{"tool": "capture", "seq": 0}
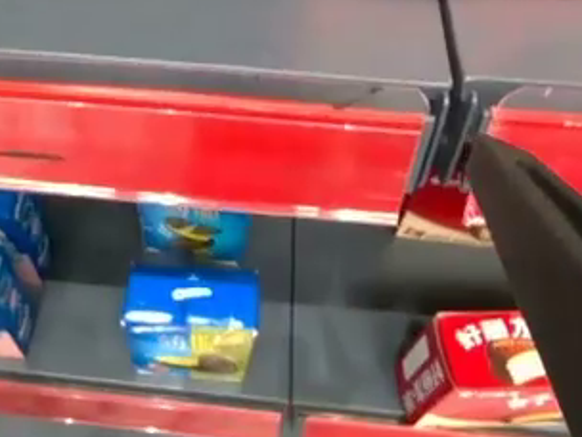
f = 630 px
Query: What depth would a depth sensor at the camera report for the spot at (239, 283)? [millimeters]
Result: 450
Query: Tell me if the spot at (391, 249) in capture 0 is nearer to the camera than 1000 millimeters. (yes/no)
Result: yes
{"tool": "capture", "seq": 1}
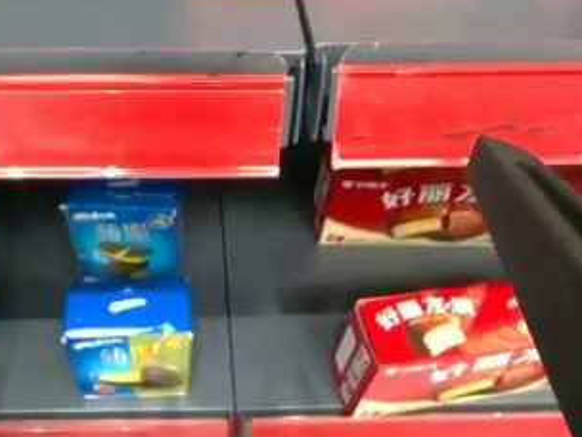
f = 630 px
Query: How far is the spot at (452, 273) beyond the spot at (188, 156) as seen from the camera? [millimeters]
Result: 427
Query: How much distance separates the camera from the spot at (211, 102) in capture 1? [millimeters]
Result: 230
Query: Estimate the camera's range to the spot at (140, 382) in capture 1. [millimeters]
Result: 522
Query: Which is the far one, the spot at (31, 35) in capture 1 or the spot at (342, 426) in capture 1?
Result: spot at (342, 426) in capture 1
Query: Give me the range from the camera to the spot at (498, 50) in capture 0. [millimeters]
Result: 207
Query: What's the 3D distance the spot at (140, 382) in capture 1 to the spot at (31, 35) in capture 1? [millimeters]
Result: 366
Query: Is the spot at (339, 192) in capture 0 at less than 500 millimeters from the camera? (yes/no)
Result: yes
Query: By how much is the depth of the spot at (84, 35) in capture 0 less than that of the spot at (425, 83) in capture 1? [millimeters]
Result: 46
